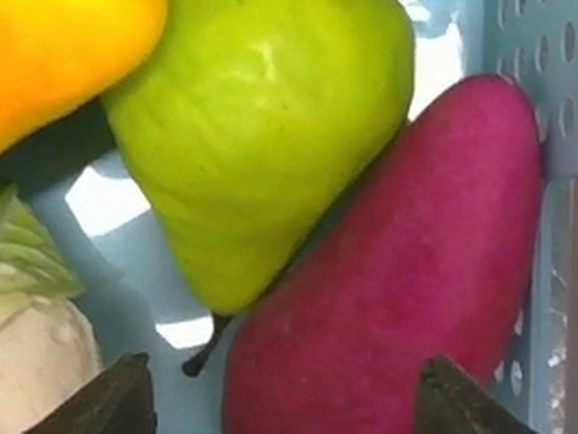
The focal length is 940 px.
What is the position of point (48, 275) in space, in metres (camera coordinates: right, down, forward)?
(-0.057, 0.014, 0.221)

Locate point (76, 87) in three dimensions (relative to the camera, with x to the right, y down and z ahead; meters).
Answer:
(-0.040, -0.024, 0.176)

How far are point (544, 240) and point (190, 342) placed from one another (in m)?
0.103

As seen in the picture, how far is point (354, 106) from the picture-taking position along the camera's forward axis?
195mm

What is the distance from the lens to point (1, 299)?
0.655 feet

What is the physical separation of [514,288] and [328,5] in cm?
7.0

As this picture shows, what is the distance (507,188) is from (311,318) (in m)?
0.050

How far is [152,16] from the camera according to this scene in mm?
178

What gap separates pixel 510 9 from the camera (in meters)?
0.228

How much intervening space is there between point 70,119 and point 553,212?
0.427 feet

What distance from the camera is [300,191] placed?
20.3 centimetres

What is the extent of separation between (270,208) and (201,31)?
4.1 cm

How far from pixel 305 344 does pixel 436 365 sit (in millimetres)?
68

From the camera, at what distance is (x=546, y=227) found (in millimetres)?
197

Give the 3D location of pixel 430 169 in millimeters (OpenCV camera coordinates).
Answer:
(29, -10, 194)

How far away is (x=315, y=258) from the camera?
21.2cm

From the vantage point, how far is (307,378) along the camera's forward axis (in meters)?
0.204

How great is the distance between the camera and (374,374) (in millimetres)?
198

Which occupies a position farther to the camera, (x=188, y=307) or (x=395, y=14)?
(x=188, y=307)
